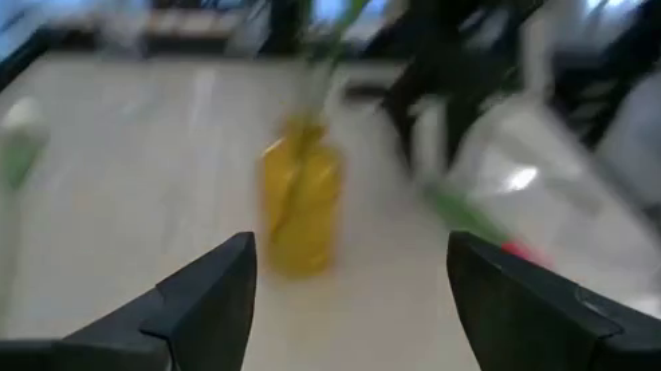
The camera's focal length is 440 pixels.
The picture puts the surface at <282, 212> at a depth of 31.7 centimetres.
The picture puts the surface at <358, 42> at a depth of 69.9 centimetres.
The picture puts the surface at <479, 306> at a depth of 9.1 centimetres.
